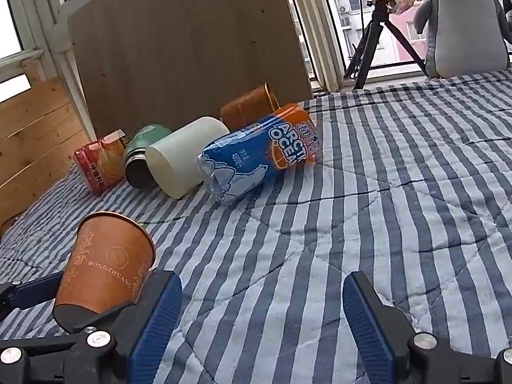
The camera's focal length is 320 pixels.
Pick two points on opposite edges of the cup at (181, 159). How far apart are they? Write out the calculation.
Actual size ~ 11.0 cm
Edges: (155, 179), (227, 127)
Size in pixels = sqrt((227 - 155)**2 + (179 - 127)**2) = 89 px
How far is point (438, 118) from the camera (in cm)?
35.7
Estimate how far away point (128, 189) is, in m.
0.468
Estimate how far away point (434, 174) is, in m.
0.262
